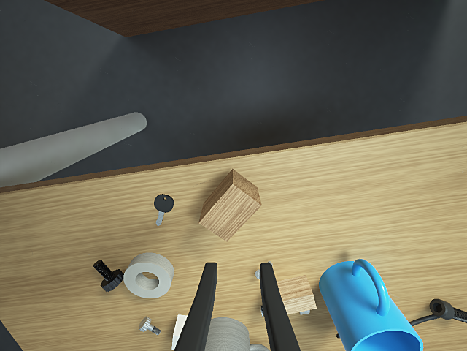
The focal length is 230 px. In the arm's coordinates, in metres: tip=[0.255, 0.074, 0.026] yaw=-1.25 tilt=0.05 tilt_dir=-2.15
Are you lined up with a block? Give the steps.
Block: at (230, 205)
Spot straight below the gripper: (236, 209)
Offset right in the picture ≈ -0.007 m
Offset up in the picture ≈ 0.004 m
Picture right, in the arm's axes = (cos(yaw), sin(yaw)) = (cos(-1.25), sin(-1.25)) = (0.315, -0.949)
Picture up, in the arm's axes = (-sin(yaw), cos(yaw)) = (0.949, 0.315)
Move = offset right * picture right + offset up * picture up = -0.007 * (0.315, -0.949) + 0.004 * (0.949, 0.315) = (0.002, 0.008) m
Target = tip + move = (0.255, 0.074) + (0.002, 0.008) = (0.257, 0.082) m
Length of the move = sqrt(0.002^2 + 0.008^2) = 0.008 m
Lined up (within 0.02 m)? 0.008 < 0.02, so yes
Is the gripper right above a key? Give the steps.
Key: at (163, 206)
Spot straight below the gripper: (236, 209)
Offset right in the picture ≈ -0.092 m
Offset up in the picture ≈ -0.020 m
Picture right, in the arm's axes = (cos(yaw), sin(yaw)) = (cos(-1.25), sin(-1.25)) = (0.315, -0.949)
Picture up, in the arm's axes = (-sin(yaw), cos(yaw)) = (0.949, 0.315)
Move = offset right * picture right + offset up * picture up = -0.092 * (0.315, -0.949) + (-0.020) * (0.949, 0.315) = (-0.048, 0.081) m
Target = tip + move = (0.255, 0.074) + (-0.048, 0.081) = (0.207, 0.155) m
Length of the move = sqrt((-0.048)^2 + 0.081^2) = 0.094 m
Lined up (within 0.02 m)? 0.094 >= 0.02, so no
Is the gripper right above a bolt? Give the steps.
Bolt: at (109, 276)
Spot straight below the gripper: (236, 209)
Offset right in the picture ≈ -0.172 m
Offset up in the picture ≈ -0.117 m
Picture right, in the arm's axes = (cos(yaw), sin(yaw)) = (cos(-1.25), sin(-1.25)) = (0.315, -0.949)
Picture up, in the arm's axes = (-sin(yaw), cos(yaw)) = (0.949, 0.315)
Move = offset right * picture right + offset up * picture up = -0.172 * (0.315, -0.949) + (-0.117) * (0.949, 0.315) = (-0.165, 0.126) m
Target = tip + move = (0.255, 0.074) + (-0.165, 0.126) = (0.090, 0.200) m
Length of the move = sqrt((-0.165)^2 + 0.126^2) = 0.208 m
Lined up (within 0.02 m)? 0.208 >= 0.02, so no
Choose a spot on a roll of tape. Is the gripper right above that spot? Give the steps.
Roll of tape: at (145, 283)
Spot straight below the gripper: (236, 209)
Offset right in the picture ≈ -0.128 m
Offset up in the picture ≈ -0.139 m
Picture right, in the arm's axes = (cos(yaw), sin(yaw)) = (cos(-1.25), sin(-1.25)) = (0.315, -0.949)
Picture up, in the arm's axes = (-sin(yaw), cos(yaw)) = (0.949, 0.315)
Move = offset right * picture right + offset up * picture up = -0.128 * (0.315, -0.949) + (-0.139) * (0.949, 0.315) = (-0.172, 0.078) m
Target = tip + move = (0.255, 0.074) + (-0.172, 0.078) = (0.083, 0.152) m
Length of the move = sqrt((-0.172)^2 + 0.078^2) = 0.189 m
Lined up (within 0.02 m)? 0.189 >= 0.02, so no
